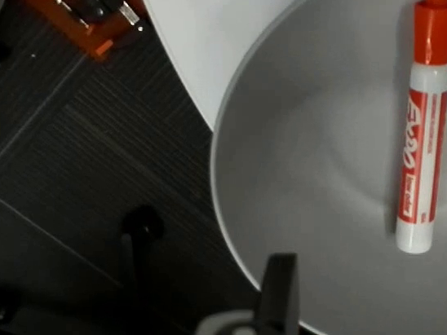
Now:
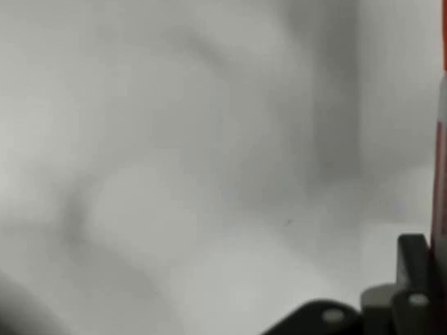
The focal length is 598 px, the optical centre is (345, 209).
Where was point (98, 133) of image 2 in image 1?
out of view
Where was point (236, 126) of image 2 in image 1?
out of view
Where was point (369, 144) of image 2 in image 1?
out of view
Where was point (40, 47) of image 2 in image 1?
out of view
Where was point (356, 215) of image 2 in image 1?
out of view
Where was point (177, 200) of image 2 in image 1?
out of view
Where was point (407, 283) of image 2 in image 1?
on the gripper
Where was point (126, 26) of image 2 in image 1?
out of view
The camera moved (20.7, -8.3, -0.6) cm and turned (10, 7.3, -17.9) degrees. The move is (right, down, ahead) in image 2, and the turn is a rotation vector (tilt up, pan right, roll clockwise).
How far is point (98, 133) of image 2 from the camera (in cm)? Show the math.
In image 1: out of view, so can't triangulate
Depth ≈ 24.6 cm
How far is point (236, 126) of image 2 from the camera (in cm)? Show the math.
In image 1: out of view, so can't triangulate
Depth ≈ 24.4 cm
